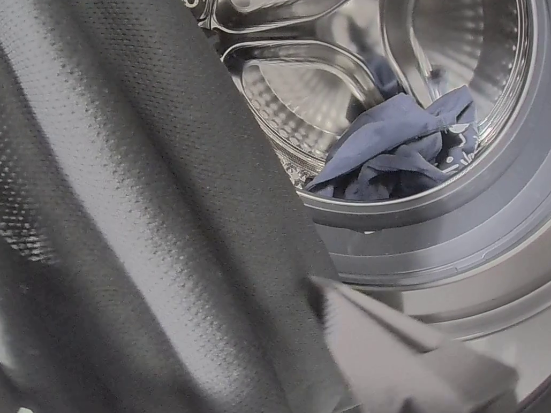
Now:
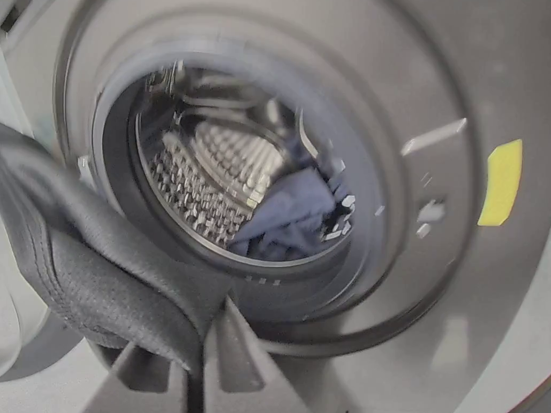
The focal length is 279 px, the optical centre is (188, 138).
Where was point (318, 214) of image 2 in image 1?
[436, 132]
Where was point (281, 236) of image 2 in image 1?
[389, 166]
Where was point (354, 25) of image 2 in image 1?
out of view
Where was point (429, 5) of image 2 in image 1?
out of view
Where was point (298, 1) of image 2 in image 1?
out of view
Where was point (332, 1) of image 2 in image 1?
out of view
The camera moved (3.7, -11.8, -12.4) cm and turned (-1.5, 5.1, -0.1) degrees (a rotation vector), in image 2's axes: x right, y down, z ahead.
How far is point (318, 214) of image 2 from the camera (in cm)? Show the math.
In image 1: (436, 132)
Lens distortion: too large to triangulate
Depth ≈ 36.3 cm
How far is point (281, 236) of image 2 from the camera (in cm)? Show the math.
In image 1: (389, 166)
Lens distortion: too large to triangulate
Depth ≈ 36.8 cm
